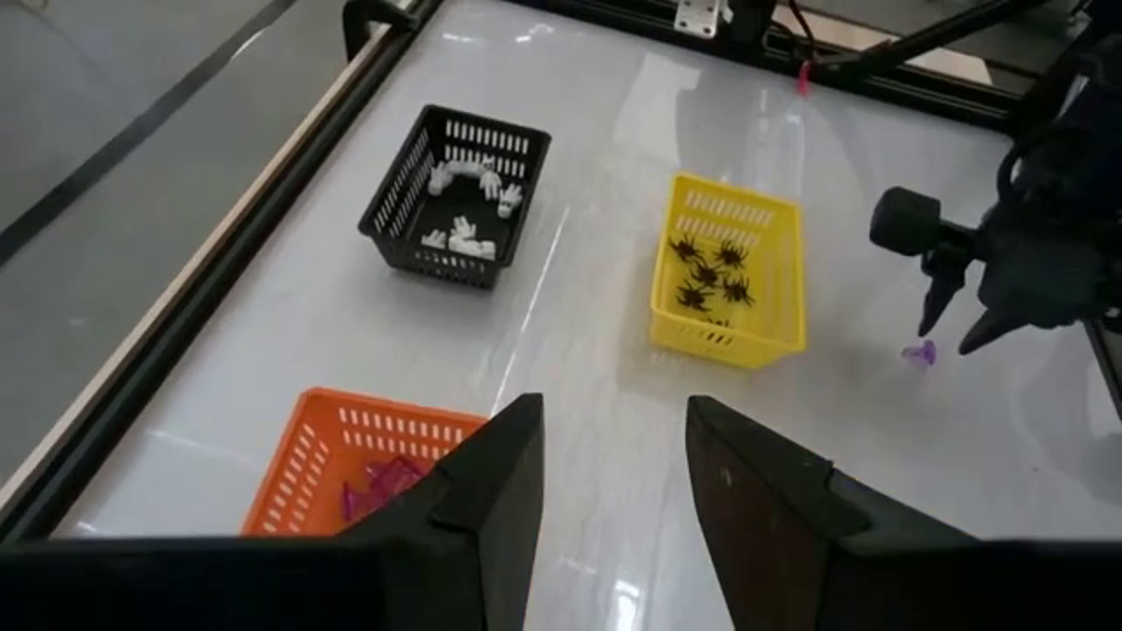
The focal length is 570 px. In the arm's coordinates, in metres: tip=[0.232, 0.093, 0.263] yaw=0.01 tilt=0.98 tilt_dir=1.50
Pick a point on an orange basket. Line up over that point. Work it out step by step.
Orange basket: at (353, 430)
Where the gripper would land: (533, 625)
Gap right in the picture ≈ -0.117 m
Gap up in the picture ≈ 0.102 m
Picture right, in the arm's axes = (cos(yaw), sin(yaw)) = (cos(0.01), sin(0.01)) = (1.000, 0.010)
Picture up, in the arm's axes = (-sin(yaw), cos(yaw)) = (-0.010, 1.000)
Move = gap right * picture right + gap up * picture up = -0.117 * (1.000, 0.010) + 0.102 * (-0.010, 1.000) = (-0.118, 0.101) m
Goal = tip + move = (0.232, 0.093) + (-0.118, 0.101) = (0.114, 0.194) m
Distance to move = sqrt((-0.118)^2 + 0.101^2) = 0.155 m
Lined up before moving (within 0.02 m)? 0.155 >= 0.02, so no
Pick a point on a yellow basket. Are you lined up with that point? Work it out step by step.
Yellow basket: at (719, 212)
Where the gripper would land: (533, 625)
Gap right in the picture ≈ 0.150 m
Gap up in the picture ≈ 0.318 m
Picture right, in the arm's axes = (cos(yaw), sin(yaw)) = (cos(0.01), sin(0.01)) = (1.000, 0.010)
Picture up, in the arm's axes = (-sin(yaw), cos(yaw)) = (-0.010, 1.000)
Move = gap right * picture right + gap up * picture up = 0.150 * (1.000, 0.010) + 0.318 * (-0.010, 1.000) = (0.147, 0.320) m
Goal = tip + move = (0.232, 0.093) + (0.147, 0.320) = (0.379, 0.413) m
Distance to move = sqrt(0.147^2 + 0.320^2) = 0.352 m
Lined up (within 0.02 m)? 0.352 >= 0.02, so no
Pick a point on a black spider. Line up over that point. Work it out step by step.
Black spider: at (691, 295)
Where the gripper would land: (533, 625)
Gap right in the picture ≈ 0.124 m
Gap up in the picture ≈ 0.247 m
Picture right, in the arm's axes = (cos(yaw), sin(yaw)) = (cos(0.01), sin(0.01)) = (1.000, 0.010)
Picture up, in the arm's axes = (-sin(yaw), cos(yaw)) = (-0.010, 1.000)
Move = gap right * picture right + gap up * picture up = 0.124 * (1.000, 0.010) + 0.247 * (-0.010, 1.000) = (0.122, 0.248) m
Goal = tip + move = (0.232, 0.093) + (0.122, 0.248) = (0.354, 0.341) m
Distance to move = sqrt(0.122^2 + 0.248^2) = 0.276 m
Lined up before moving (within 0.02 m)? 0.276 >= 0.02, so no
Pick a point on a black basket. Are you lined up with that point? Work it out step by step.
Black basket: at (453, 134)
Where the gripper would land: (533, 625)
Gap right in the picture ≈ -0.085 m
Gap up in the picture ≈ 0.377 m
Picture right, in the arm's axes = (cos(yaw), sin(yaw)) = (cos(0.01), sin(0.01)) = (1.000, 0.010)
Picture up, in the arm's axes = (-sin(yaw), cos(yaw)) = (-0.010, 1.000)
Move = gap right * picture right + gap up * picture up = -0.085 * (1.000, 0.010) + 0.377 * (-0.010, 1.000) = (-0.089, 0.376) m
Goal = tip + move = (0.232, 0.093) + (-0.089, 0.376) = (0.143, 0.469) m
Distance to move = sqrt((-0.089)^2 + 0.376^2) = 0.386 m
Lined up (within 0.02 m)? 0.386 >= 0.02, so no
